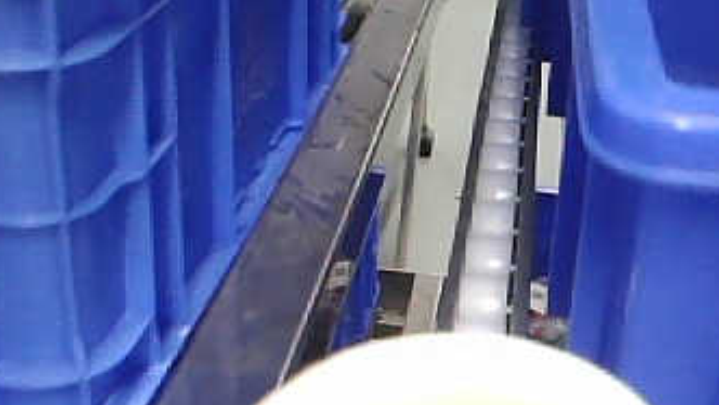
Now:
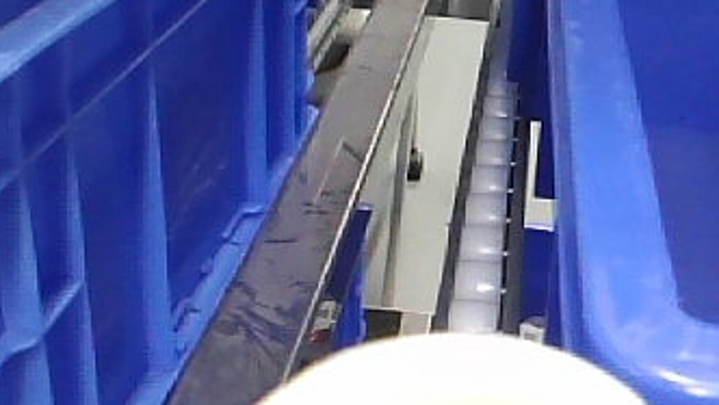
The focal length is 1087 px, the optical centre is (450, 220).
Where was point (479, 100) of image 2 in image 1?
[493, 55]
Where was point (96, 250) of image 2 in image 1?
[180, 117]
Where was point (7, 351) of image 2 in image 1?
[120, 182]
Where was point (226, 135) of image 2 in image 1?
[273, 51]
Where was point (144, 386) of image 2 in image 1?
[210, 255]
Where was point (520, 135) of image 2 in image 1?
[532, 76]
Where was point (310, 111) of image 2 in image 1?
[342, 48]
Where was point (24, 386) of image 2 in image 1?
[130, 219]
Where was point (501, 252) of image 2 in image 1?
[516, 171]
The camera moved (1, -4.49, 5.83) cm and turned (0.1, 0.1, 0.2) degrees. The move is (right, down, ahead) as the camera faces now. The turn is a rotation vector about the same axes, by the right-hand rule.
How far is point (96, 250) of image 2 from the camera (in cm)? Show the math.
Same point in image 1: (180, 117)
Lens distortion: small
Without the rotation = (180, 117) rotated by (-0.1, -0.1, -0.2) degrees = (178, 120)
Disparity in y = 120 - 250 = -130 px
Pixels from centre = 120 - 220 = -100 px
Depth = (focal length · move down - pixels from centre · move ahead) / disparity = (1087 · (-4.49) - (-100) · 5.83) / (-130) = (-4880.63 - (-583)) / (-130) = -4297.63 / (-130) = 33.1 cm
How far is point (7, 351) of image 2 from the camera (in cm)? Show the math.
Same point in image 1: (120, 182)
Lens distortion: small
Without the rotation = (120, 182) rotated by (-0.1, -0.1, -0.2) degrees = (118, 185)
Disparity in y = 185 - 351 = -166 px
Pixels from centre = 185 - 220 = -35 px
Depth = (focal length · move down - pixels from centre · move ahead) / disparity = (1087 · (-4.49) - (-35) · 5.83) / (-166) = (-4880.63 - (-204.05)) / (-166) = -4676.58 / (-166) = 28.2 cm
